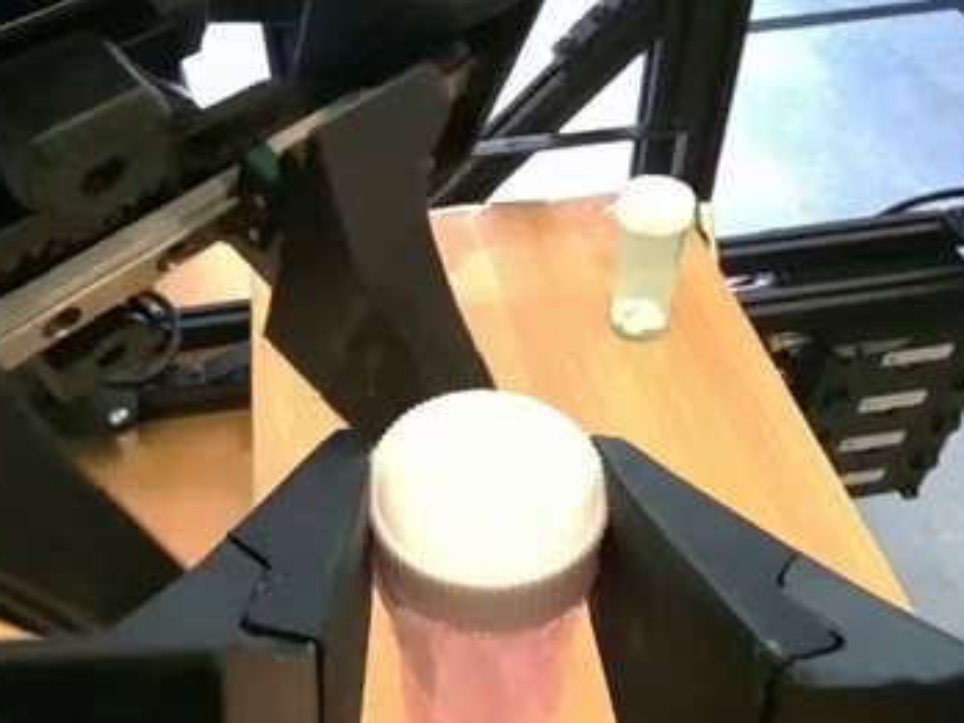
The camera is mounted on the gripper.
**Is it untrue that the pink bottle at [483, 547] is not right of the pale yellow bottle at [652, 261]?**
no

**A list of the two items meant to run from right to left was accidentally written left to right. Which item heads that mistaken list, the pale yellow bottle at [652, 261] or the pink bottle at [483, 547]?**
the pink bottle

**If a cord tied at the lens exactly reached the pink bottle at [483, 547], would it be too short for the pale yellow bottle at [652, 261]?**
yes

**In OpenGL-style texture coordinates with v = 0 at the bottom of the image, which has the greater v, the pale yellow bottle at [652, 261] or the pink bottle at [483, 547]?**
the pale yellow bottle

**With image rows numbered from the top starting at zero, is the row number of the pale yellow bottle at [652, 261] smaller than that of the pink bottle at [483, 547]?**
yes

